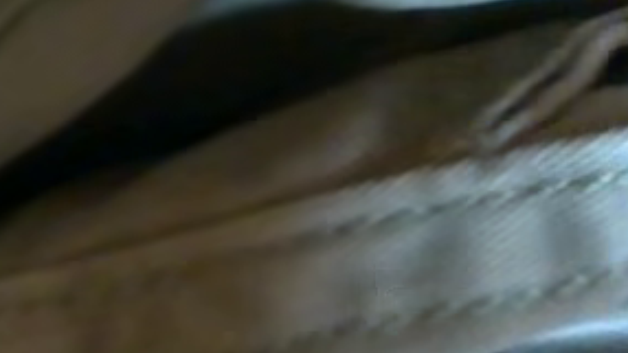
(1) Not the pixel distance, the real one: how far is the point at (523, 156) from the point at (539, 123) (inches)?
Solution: 0.2 in
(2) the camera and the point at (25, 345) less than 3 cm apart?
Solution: No
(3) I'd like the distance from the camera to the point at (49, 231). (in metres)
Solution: 0.075 m
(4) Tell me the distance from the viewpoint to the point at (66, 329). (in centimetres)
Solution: 7.1 cm
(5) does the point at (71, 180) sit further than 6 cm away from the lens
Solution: Yes
